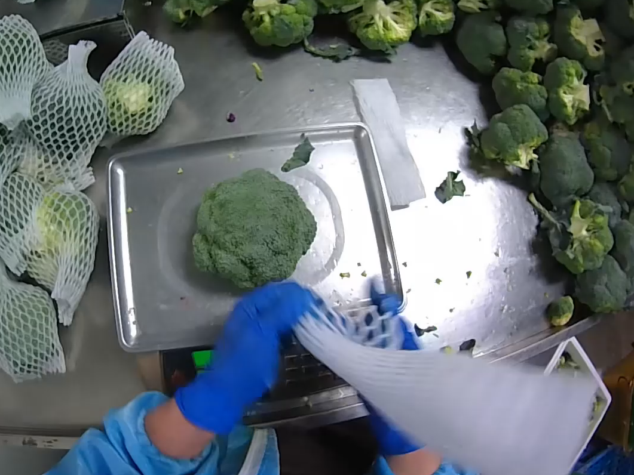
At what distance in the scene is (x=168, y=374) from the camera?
0.41 m

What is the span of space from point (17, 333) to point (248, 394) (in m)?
0.35

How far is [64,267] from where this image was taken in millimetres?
371

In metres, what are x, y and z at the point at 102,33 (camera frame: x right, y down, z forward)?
(-0.347, -0.357, 0.474)

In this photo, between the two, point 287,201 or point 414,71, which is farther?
point 414,71

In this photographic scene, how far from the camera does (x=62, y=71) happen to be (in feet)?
1.22

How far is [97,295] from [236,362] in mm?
366

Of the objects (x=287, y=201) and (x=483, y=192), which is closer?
(x=287, y=201)

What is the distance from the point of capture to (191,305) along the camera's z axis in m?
0.40

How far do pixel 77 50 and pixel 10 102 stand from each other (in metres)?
0.12

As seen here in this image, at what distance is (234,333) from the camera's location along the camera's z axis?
27.5cm

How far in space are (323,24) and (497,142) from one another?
39.0 cm

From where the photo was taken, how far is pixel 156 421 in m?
0.27

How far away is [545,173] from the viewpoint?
57.7 cm

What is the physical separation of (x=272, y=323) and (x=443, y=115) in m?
0.53

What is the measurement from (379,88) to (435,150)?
5.63 inches

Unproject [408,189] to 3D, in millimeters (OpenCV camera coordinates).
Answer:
(142, -73, 553)

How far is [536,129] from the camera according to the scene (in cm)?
51.7

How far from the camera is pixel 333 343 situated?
261mm

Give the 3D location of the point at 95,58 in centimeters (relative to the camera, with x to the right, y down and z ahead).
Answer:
(-35.8, -30.9, 48.0)
